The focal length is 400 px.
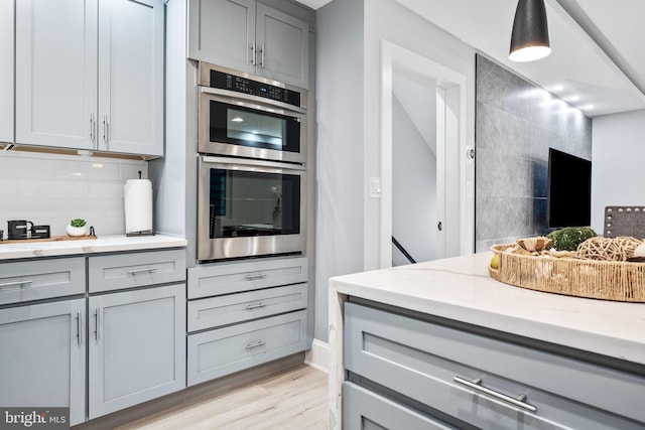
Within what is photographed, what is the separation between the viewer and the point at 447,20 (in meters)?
2.88

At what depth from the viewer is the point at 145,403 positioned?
2.06m

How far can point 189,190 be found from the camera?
7.18ft

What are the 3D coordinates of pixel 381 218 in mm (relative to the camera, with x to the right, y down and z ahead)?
(370, 19, 2494)

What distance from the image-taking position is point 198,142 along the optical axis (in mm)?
2203

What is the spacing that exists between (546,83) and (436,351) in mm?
4524

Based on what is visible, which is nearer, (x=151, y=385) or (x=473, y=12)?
(x=151, y=385)

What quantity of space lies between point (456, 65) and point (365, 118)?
1.25 m

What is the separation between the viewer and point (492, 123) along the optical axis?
11.9ft

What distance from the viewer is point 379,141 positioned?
2492mm

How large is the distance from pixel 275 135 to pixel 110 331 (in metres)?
1.41

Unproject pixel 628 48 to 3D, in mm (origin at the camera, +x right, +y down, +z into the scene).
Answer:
(2729, -1484, 3545)

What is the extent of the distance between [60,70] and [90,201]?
77 centimetres

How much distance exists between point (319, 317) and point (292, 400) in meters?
0.59

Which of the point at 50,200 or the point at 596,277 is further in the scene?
the point at 50,200

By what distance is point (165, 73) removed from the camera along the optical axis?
238 cm

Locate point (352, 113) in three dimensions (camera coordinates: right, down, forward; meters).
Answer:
(0.18, -0.63, 2.47)

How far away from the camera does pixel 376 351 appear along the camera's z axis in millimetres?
955

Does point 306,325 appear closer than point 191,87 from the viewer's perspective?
No

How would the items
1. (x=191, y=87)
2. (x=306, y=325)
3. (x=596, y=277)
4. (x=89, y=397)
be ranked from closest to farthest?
(x=596, y=277) < (x=89, y=397) < (x=191, y=87) < (x=306, y=325)

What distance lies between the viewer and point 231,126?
2.31 metres

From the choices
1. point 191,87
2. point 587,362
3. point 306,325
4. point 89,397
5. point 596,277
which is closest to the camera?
point 587,362

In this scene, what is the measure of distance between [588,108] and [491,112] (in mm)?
2821
